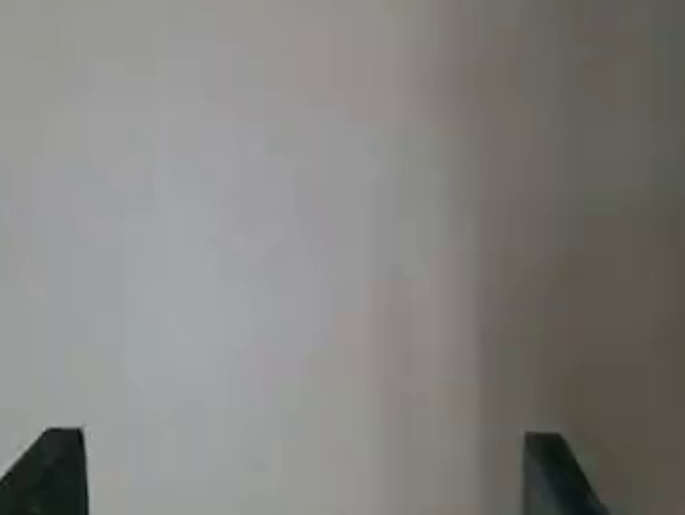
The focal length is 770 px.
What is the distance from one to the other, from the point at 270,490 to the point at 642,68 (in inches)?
17.59

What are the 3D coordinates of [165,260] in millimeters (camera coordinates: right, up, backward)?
(-138, -2, -603)

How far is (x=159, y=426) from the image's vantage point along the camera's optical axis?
63.8cm

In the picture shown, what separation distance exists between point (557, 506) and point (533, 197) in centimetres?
49.2

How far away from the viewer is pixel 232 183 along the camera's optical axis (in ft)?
1.927

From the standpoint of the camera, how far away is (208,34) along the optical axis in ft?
1.838

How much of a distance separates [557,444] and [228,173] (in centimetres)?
47.7

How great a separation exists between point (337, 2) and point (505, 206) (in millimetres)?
200

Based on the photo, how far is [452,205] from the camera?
0.591 meters

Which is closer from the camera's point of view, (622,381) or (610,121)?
(610,121)

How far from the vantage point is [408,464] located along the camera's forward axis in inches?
25.37

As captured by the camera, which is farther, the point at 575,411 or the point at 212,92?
the point at 575,411

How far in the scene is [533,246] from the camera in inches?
23.56

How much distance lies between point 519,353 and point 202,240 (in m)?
0.266

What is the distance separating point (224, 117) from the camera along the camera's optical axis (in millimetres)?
575

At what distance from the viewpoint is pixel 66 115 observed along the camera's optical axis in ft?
1.889

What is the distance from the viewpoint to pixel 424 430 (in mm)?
637

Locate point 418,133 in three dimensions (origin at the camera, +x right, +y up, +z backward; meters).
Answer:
(0.058, 0.094, -0.577)

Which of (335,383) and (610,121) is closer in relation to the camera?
(610,121)

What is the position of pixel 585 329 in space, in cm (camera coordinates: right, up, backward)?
(19.3, -5.7, -61.5)

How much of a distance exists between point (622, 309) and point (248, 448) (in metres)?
0.321
